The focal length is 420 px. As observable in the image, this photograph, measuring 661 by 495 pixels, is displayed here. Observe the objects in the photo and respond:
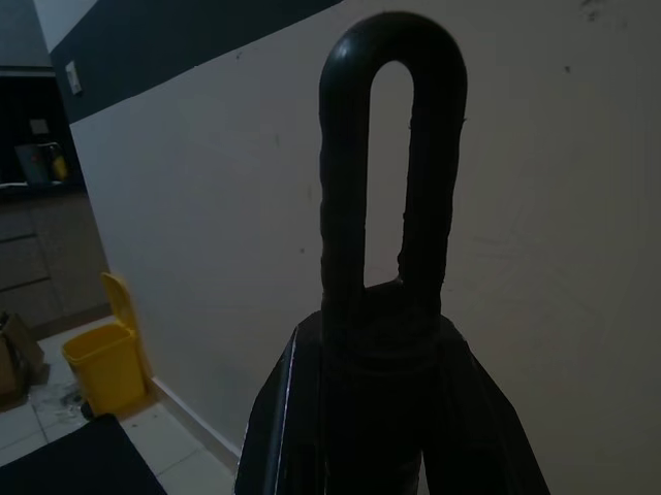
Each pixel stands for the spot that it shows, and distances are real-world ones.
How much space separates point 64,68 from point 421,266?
4.850 feet

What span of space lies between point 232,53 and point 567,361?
1.994 ft

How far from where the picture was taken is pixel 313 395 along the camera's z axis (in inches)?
2.66

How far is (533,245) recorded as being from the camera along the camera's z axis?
0.397 m

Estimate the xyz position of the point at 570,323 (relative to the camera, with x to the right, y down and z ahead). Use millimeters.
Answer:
(229, 76, 398)

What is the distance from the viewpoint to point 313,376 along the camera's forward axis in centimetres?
7.1

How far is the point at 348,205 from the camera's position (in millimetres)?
65

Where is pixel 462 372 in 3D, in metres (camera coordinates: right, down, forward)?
(0.023, 0.023, 0.073)

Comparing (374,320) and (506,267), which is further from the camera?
(506,267)

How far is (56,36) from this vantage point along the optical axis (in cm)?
119.0

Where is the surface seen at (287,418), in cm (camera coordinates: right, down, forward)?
(-0.7, 2.7, 6.4)

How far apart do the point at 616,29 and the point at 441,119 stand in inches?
13.39

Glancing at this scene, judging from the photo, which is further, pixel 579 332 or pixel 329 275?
pixel 579 332

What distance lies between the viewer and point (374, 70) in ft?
0.208

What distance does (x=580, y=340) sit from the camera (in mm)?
396

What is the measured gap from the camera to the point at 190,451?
1.197 meters

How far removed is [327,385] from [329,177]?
3.5 centimetres

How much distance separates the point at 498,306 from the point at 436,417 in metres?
0.403

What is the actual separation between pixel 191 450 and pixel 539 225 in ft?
3.872

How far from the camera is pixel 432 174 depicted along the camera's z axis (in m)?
0.067

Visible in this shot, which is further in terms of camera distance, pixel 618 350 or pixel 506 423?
pixel 618 350
